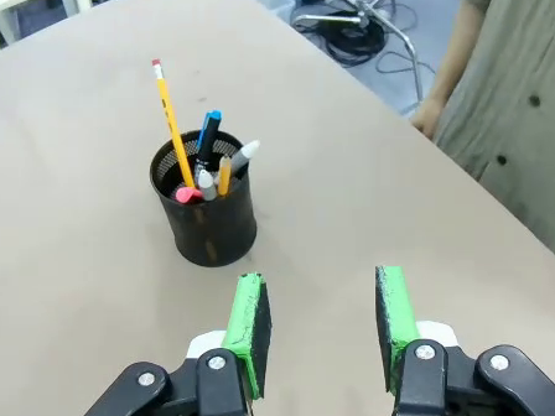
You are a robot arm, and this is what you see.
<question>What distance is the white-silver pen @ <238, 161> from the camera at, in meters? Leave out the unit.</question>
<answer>0.35</answer>
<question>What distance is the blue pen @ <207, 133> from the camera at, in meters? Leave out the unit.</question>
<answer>0.36</answer>
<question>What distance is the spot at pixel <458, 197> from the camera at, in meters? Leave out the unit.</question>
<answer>0.46</answer>
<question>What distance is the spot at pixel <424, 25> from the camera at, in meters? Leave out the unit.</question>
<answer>2.19</answer>
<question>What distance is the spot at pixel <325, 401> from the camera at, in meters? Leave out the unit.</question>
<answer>0.34</answer>
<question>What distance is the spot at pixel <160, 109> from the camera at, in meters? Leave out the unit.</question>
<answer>0.54</answer>
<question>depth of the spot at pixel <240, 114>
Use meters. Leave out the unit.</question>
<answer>0.53</answer>
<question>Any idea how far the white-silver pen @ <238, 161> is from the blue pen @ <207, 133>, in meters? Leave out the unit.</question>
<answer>0.04</answer>
